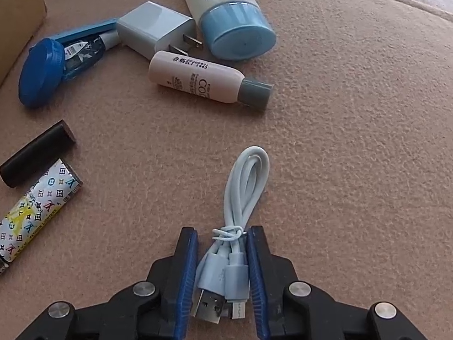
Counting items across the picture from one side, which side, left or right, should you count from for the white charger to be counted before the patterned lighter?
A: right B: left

A

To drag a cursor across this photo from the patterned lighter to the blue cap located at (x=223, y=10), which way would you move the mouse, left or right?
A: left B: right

B

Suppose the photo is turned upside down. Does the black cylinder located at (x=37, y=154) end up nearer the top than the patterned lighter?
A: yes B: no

B

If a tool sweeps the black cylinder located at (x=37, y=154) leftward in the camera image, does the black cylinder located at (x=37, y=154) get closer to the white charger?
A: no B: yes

A

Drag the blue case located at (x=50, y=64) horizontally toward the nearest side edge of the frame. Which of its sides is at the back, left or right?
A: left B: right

B

